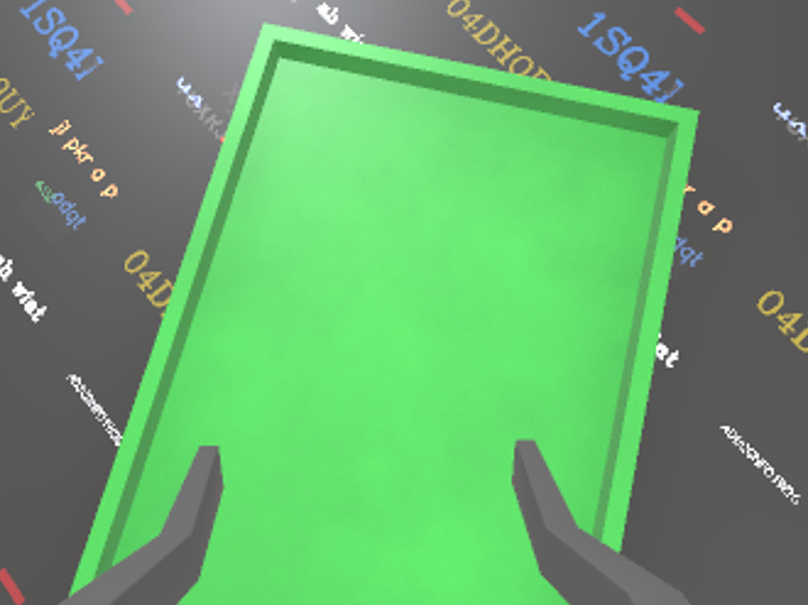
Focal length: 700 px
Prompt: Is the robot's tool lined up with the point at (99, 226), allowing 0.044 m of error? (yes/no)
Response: no

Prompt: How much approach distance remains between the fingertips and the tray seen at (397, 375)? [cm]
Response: 7.4 cm

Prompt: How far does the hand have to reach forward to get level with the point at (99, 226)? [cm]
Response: 11.9 cm

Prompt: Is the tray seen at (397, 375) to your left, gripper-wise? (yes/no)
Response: no

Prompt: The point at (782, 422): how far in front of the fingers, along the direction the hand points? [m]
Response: 0.059 m

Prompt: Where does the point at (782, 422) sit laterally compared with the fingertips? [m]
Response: right by 0.142 m

